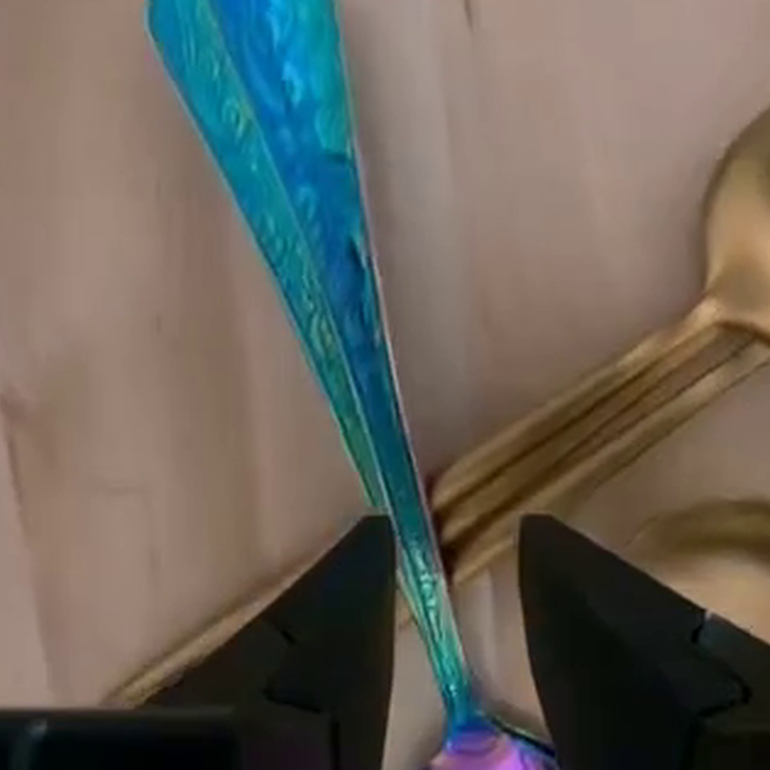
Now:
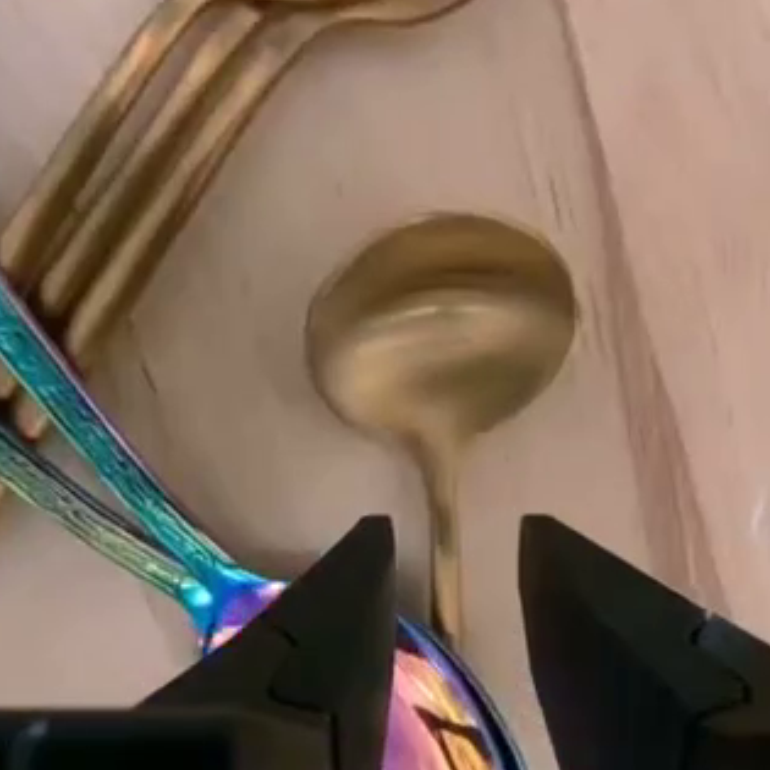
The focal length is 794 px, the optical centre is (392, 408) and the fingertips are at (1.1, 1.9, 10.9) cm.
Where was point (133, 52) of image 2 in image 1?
[635, 350]
